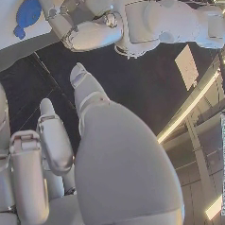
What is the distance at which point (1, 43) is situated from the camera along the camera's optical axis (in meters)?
0.175

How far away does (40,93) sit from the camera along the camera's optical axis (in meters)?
0.804

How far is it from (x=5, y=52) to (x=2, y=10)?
0.110 meters

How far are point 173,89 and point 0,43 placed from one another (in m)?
1.250

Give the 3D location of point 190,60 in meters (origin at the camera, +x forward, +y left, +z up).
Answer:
(1.101, -0.769, 0.401)

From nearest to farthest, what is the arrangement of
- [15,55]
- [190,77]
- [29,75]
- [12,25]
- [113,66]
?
1. [12,25]
2. [15,55]
3. [29,75]
4. [113,66]
5. [190,77]

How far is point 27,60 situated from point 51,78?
21.5 cm

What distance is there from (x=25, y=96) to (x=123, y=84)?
72.8cm

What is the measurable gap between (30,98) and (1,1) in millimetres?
723

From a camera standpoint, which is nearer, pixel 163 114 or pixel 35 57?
pixel 35 57

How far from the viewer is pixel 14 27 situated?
182 millimetres

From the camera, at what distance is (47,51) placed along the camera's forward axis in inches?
32.62

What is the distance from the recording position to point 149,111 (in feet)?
3.777

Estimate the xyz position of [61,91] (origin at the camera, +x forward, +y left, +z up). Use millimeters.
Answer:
(953, 400, 139)

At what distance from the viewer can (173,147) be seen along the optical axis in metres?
2.929

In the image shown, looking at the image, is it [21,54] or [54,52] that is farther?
[54,52]

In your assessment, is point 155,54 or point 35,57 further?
point 155,54

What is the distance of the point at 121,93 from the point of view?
1.028 m

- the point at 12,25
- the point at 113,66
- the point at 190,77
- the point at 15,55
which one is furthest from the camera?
the point at 190,77

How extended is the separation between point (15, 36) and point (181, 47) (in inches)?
48.56

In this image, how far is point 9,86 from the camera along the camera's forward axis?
0.605 metres

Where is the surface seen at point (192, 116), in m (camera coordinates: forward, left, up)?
(2.837, -1.959, -0.068)

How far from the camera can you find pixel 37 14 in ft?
0.640
